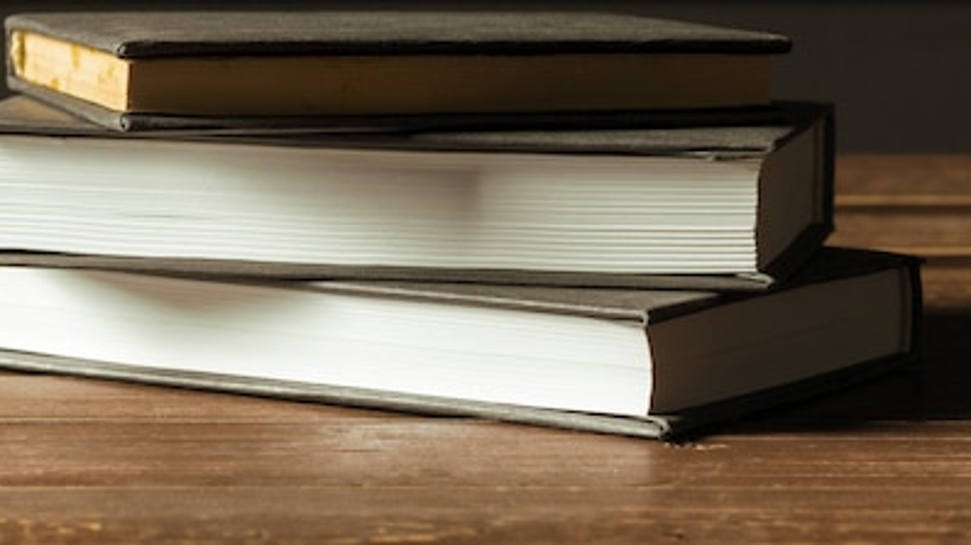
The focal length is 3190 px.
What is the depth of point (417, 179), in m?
0.81
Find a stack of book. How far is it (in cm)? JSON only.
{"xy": [424, 218], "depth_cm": 80.9}
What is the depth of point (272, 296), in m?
0.82
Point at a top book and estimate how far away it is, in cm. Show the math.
Position in the image: (380, 62)
Edges: (13, 62), (783, 47)
Span in the image = sqrt((783 - 13)**2 + (62 - 47)**2) = 770 px
True span ~ 19.6 cm
Depth = focal length * true span / span in the image = 3190 * 19.6 / 770 = 81.2 cm
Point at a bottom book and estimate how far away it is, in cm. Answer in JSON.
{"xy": [463, 338], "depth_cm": 79.1}
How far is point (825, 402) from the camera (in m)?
0.81
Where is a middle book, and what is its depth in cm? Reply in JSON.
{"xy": [407, 199], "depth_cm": 80.8}
